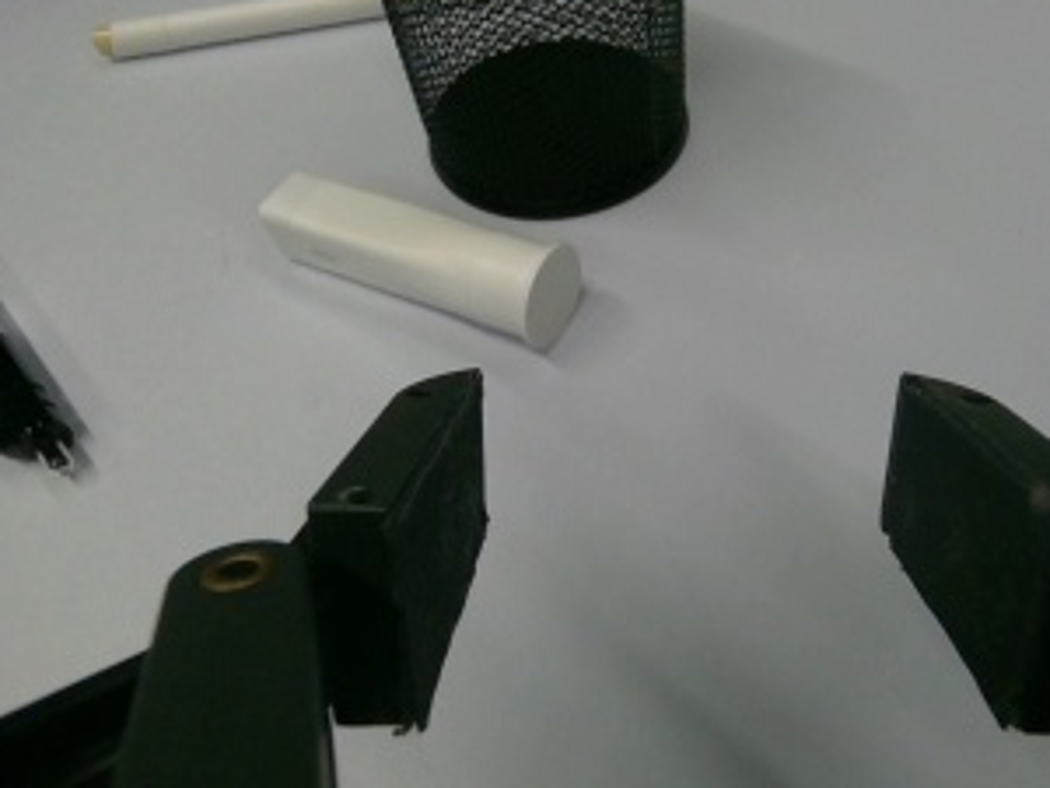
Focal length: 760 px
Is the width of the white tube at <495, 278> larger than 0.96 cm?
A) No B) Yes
B
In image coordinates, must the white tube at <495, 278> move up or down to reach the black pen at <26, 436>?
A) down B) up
A
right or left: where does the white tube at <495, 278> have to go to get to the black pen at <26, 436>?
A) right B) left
B
